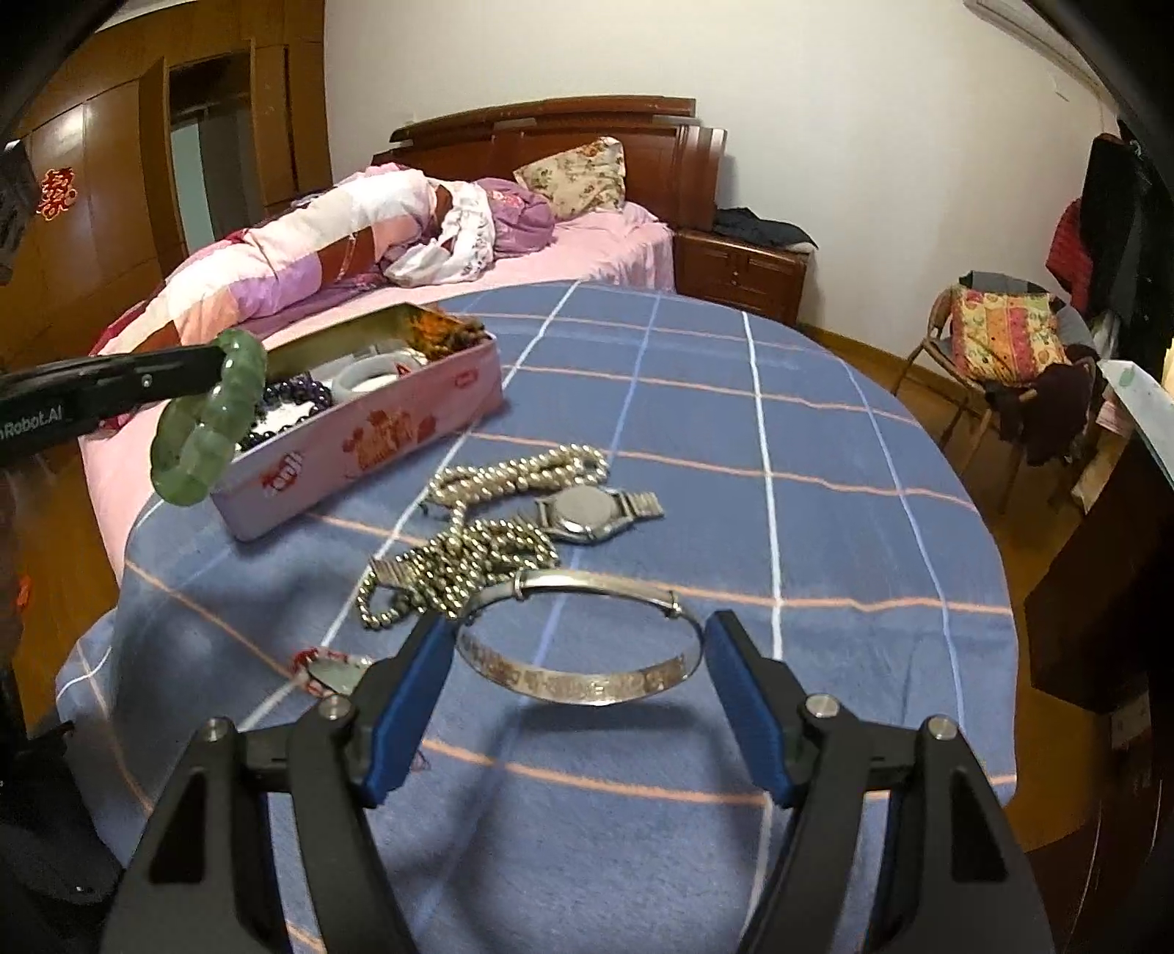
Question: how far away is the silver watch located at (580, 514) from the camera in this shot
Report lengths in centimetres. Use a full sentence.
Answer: In camera coordinates, the silver watch located at (580, 514) has a depth of 21.4 cm.

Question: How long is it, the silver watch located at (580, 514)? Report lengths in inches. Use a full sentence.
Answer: Based on the photo, the length of the silver watch located at (580, 514) is estimated at 2.4 in.

